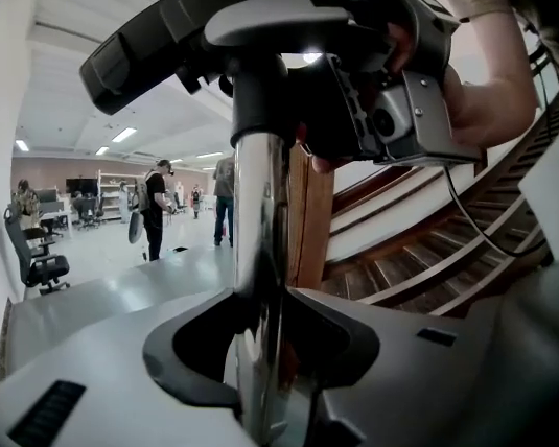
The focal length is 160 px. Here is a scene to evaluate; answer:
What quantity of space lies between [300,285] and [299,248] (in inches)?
4.75

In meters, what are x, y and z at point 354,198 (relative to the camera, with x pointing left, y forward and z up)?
(-0.223, 0.448, 0.070)

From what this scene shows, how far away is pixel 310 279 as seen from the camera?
18.24 inches

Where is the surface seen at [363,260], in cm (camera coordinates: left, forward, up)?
(-25.8, 46.5, -11.5)

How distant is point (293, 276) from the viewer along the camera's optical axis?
1.562ft

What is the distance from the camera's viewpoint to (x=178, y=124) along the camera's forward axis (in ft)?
8.53

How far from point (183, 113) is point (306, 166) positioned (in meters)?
3.23

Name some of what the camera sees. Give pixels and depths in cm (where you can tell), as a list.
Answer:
- chrome vacuum wand (260,236): 9.0 cm
- black floor nozzle (195,26)
- office chair (53,267)

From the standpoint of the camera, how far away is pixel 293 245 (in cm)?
46.2

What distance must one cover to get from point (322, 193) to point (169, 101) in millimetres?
3044

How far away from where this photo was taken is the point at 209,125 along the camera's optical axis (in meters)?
2.88

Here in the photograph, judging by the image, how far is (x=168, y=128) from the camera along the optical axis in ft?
8.84

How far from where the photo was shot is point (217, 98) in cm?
206.4

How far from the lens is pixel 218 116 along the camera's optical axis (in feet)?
7.52

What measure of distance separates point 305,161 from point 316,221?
0.17 meters
